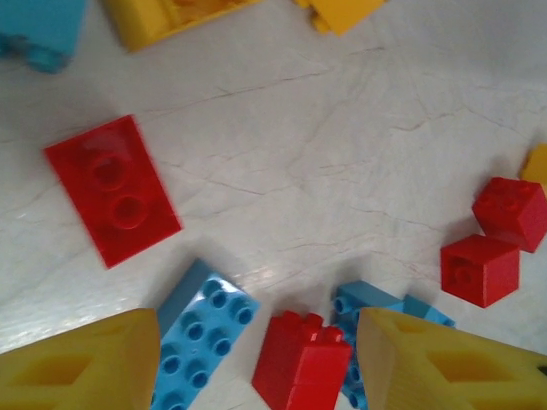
the flat red brick @ 113,188 width across:
30mm
longest extent of the flat red brick @ 113,188:
47mm
the blue brick @ 202,335 depth value:
163mm
